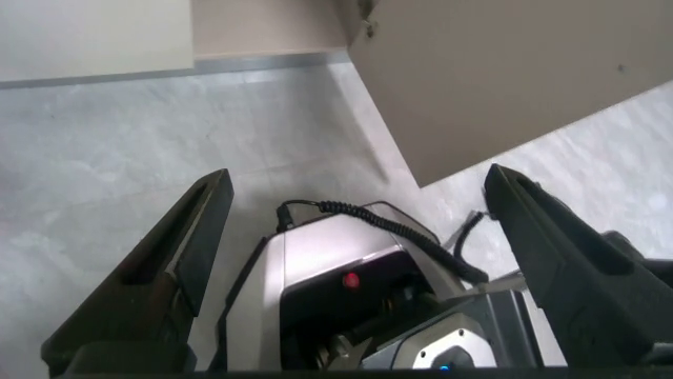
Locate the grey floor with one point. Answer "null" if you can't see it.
(125,158)
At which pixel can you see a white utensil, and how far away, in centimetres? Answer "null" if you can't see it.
null
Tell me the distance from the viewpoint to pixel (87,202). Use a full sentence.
From the viewpoint of this photo, pixel (87,202) is 68.9 centimetres away.
